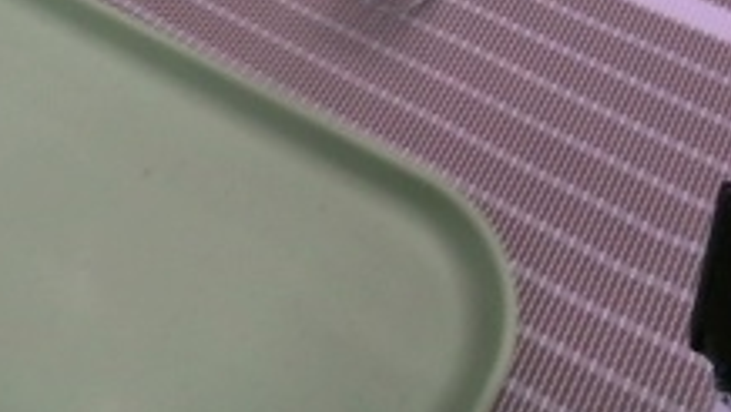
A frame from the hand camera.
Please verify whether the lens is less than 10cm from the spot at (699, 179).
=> No.
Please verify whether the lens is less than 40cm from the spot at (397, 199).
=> Yes.
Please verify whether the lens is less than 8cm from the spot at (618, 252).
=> No.
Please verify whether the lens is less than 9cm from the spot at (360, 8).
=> No.
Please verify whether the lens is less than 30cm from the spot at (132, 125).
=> Yes.
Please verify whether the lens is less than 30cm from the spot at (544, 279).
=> Yes.
